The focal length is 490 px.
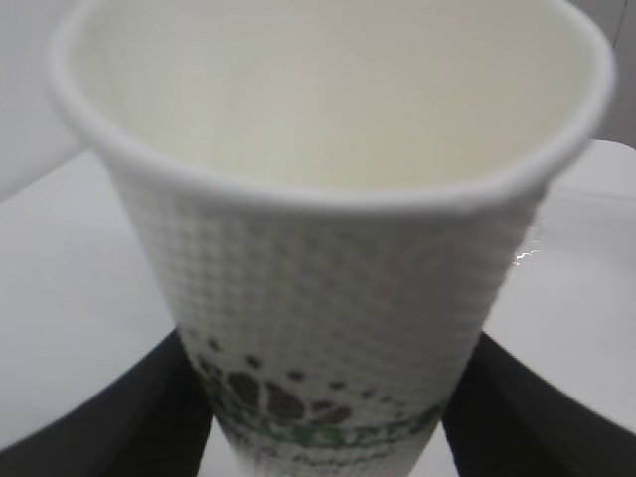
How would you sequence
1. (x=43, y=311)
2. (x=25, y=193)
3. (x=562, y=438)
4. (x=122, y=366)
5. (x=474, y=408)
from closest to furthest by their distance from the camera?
(x=562, y=438) → (x=474, y=408) → (x=122, y=366) → (x=43, y=311) → (x=25, y=193)

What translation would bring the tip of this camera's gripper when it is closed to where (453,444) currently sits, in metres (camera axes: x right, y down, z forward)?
(0.027, 0.017, -0.012)

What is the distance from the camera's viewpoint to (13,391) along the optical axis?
0.31m

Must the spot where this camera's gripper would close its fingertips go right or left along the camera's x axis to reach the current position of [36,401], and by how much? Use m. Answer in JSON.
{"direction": "left", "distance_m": 0.174}

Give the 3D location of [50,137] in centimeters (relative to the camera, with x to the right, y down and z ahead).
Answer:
(-29.5, -9.3, 54.2)

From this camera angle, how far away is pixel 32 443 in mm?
69

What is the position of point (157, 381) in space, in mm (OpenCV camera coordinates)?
(-29, 28, 87)

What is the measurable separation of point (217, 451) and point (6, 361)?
0.17m

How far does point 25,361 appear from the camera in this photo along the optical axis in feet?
1.07

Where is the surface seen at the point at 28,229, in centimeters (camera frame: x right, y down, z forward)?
(-26.7, 0.6, 45.4)

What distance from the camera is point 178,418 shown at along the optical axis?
0.305 feet

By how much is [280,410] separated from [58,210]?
474 millimetres

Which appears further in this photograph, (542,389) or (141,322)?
(141,322)

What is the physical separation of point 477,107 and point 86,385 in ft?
1.00

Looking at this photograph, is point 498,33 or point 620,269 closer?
point 498,33

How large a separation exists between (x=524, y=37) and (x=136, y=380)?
0.293ft

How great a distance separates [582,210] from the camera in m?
0.46

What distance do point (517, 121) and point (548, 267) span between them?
341 mm

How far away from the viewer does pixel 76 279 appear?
0.39 m

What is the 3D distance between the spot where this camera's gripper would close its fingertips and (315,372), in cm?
5.3

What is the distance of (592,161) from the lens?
0.53m

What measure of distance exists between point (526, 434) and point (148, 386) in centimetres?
6.2

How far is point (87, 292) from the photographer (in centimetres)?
38.0

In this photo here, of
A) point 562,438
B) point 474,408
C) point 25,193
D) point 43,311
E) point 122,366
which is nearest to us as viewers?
point 562,438

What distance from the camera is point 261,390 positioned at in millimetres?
75

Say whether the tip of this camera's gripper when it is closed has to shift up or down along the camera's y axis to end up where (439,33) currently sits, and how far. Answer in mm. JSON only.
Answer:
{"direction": "up", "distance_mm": 66}
